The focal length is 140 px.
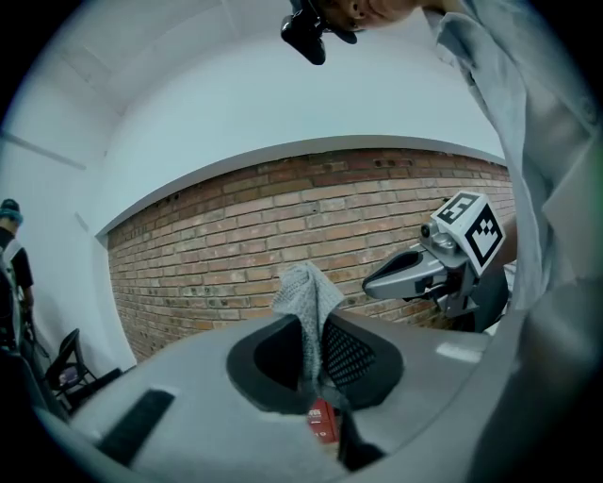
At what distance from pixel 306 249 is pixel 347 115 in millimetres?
584

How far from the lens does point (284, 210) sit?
23.72 inches

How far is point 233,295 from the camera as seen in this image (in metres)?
0.59

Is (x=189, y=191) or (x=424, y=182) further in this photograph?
(x=189, y=191)

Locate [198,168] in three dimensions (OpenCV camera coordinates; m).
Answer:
(-0.447, -0.297, 0.481)

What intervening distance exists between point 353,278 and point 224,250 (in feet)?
1.93

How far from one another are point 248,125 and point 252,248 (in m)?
0.53

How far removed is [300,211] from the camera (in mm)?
599

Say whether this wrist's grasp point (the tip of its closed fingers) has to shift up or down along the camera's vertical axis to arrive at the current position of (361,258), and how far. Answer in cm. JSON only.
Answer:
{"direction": "down", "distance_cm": 3.1}

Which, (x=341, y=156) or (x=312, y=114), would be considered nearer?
(x=312, y=114)

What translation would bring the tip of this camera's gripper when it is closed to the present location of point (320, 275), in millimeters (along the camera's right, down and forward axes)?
(4, -25, -4)

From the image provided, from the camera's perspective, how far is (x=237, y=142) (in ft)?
1.56

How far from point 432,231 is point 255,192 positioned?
0.64m

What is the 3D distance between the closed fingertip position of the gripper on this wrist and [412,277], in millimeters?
124

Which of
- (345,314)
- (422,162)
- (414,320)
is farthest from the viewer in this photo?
(422,162)

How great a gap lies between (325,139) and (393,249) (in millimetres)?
536

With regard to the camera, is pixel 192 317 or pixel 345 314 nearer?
pixel 345 314

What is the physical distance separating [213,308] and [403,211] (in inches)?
40.22

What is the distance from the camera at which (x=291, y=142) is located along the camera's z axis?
0.47 metres

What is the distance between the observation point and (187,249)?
0.62 metres

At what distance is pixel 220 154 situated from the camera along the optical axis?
478 mm

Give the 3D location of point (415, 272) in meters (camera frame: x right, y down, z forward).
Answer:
(0.135, 0.041, 0.146)

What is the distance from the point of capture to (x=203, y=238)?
2.026 feet

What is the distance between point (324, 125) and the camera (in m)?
0.46

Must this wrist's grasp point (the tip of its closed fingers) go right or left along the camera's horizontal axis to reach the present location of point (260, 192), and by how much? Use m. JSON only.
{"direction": "left", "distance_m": 0.207}

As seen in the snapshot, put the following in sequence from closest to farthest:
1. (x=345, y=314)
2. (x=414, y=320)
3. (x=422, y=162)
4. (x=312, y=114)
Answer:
(x=345, y=314)
(x=312, y=114)
(x=414, y=320)
(x=422, y=162)

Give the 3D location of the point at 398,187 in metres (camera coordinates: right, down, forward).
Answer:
(0.443, -0.245, 0.583)
